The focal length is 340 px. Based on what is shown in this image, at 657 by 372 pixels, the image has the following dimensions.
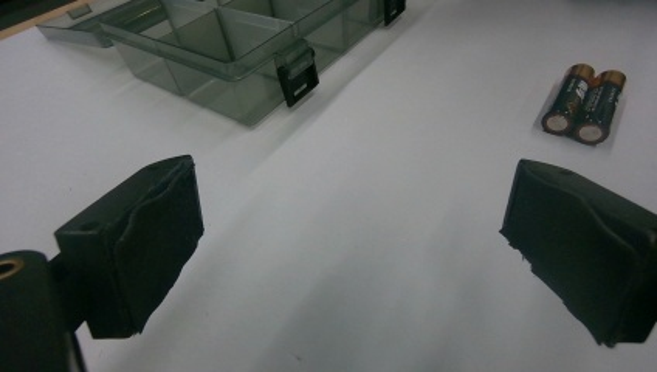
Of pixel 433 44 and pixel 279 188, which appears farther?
pixel 433 44

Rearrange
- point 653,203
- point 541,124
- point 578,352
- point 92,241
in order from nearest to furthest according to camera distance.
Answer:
1. point 92,241
2. point 578,352
3. point 653,203
4. point 541,124

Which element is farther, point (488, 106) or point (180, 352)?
point (488, 106)

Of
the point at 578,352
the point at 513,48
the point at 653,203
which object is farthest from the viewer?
the point at 513,48

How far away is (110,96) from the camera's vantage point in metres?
0.233

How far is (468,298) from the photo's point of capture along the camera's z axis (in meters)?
0.121

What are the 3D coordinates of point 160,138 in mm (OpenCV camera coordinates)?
(-98, -28, 197)

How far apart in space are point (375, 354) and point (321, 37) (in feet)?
0.582

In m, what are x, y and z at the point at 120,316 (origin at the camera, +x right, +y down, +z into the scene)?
(-0.042, 0.026, 0.067)

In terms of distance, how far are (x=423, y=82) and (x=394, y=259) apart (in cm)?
12.6

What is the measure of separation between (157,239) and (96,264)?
0.015 m

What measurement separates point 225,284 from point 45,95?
8.80 inches

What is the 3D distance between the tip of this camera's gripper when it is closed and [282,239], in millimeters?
47

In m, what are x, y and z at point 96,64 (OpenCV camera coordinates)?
(-0.185, -0.097, 0.268)

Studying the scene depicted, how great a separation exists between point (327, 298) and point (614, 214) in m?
0.091

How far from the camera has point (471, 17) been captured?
26.5 cm

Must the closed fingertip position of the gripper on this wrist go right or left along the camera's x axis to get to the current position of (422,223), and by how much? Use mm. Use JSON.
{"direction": "right", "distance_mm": 30}

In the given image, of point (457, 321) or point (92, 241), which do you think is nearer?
point (92, 241)

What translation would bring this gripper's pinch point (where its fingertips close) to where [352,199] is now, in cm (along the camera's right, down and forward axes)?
(0.1, 0.0, 4.3)

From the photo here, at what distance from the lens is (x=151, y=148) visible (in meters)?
0.193

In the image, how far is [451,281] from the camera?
126mm

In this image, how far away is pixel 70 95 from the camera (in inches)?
9.41

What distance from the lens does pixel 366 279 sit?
0.424 ft

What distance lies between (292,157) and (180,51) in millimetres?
83

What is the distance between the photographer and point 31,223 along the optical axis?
0.533ft

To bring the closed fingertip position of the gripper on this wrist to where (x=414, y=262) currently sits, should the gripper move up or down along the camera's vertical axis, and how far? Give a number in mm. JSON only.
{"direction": "down", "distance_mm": 24}

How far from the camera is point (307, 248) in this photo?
0.140 metres
